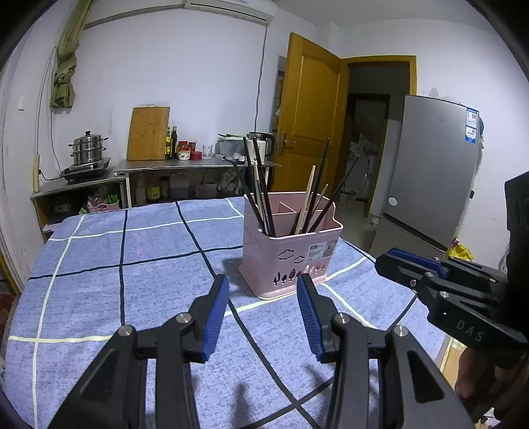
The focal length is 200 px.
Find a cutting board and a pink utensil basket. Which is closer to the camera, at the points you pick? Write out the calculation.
Cutting board: at (147, 133), depth ≈ 125.6 cm
Pink utensil basket: at (272, 264), depth ≈ 27.8 cm
Depths: 27.8 < 125.6
Closer to the camera: pink utensil basket
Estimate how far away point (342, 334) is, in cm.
6.8
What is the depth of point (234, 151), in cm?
152.7
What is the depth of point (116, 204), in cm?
101.5
